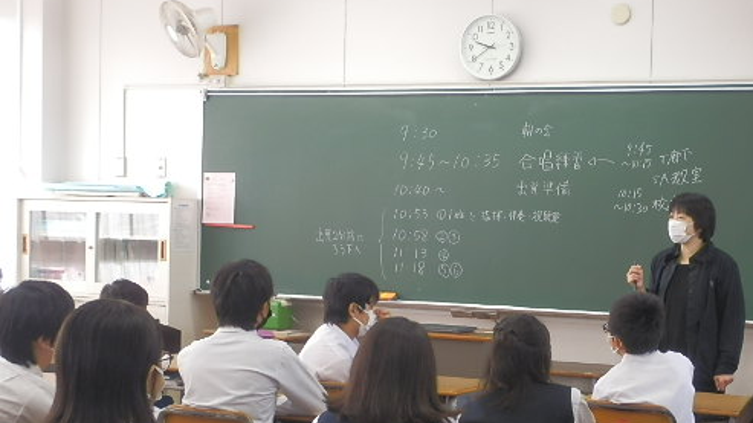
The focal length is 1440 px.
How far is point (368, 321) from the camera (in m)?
5.510
